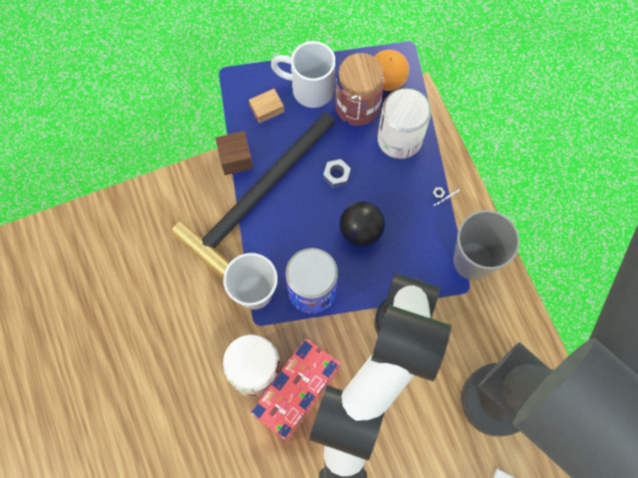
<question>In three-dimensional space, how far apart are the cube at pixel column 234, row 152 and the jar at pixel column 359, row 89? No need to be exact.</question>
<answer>approx. 0.2 m</answer>
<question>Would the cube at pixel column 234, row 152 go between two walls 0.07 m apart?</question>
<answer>yes</answer>
